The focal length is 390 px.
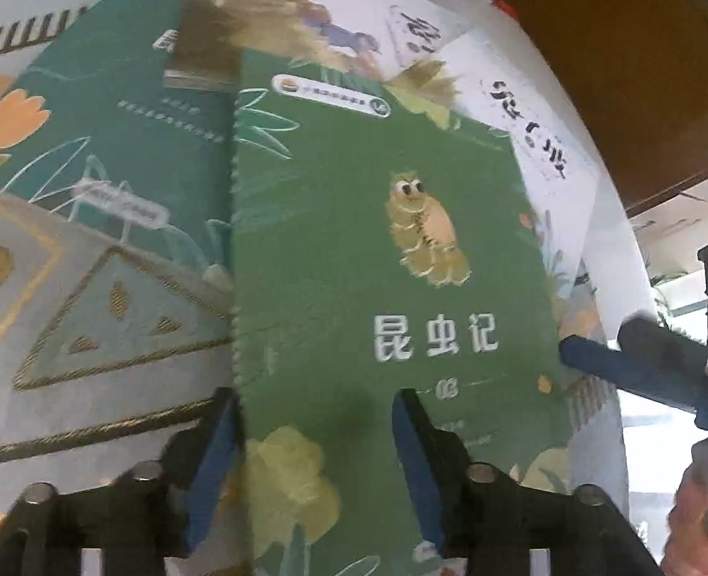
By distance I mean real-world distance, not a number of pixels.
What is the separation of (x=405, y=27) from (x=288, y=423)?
255 millimetres

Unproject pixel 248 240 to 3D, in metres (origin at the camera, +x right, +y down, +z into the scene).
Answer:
(-0.036, -0.017, 0.129)

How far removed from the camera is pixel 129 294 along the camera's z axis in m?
0.12

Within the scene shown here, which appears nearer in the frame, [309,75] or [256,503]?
[256,503]

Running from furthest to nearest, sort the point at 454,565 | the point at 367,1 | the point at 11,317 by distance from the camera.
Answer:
the point at 367,1, the point at 454,565, the point at 11,317

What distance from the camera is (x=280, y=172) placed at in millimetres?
140

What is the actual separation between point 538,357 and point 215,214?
16.8cm

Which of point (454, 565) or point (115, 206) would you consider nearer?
point (115, 206)

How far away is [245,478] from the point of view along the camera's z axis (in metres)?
0.11

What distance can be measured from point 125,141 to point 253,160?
53 millimetres

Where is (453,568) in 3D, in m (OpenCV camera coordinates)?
(0.050, 0.129, 0.141)

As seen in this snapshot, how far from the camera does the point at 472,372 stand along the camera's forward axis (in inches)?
6.30

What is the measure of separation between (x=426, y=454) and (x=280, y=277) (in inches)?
2.99

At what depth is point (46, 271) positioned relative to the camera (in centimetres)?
10.3

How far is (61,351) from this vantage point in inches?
3.92

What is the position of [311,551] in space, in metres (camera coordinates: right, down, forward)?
(-0.012, 0.091, 0.110)

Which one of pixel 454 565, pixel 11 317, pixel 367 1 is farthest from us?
pixel 367 1

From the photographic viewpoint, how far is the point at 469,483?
75 millimetres

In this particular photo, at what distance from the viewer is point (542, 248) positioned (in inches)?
8.43

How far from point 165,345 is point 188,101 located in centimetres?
10.1

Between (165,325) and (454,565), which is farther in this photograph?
(454,565)

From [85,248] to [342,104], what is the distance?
124mm

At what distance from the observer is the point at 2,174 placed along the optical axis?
9.9cm
